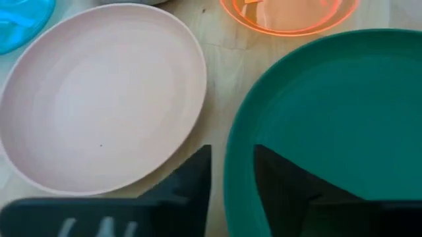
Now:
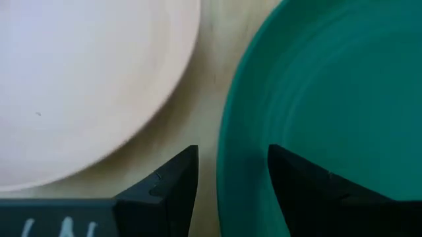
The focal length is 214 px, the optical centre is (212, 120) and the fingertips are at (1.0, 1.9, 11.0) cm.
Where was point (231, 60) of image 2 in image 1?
[228, 105]
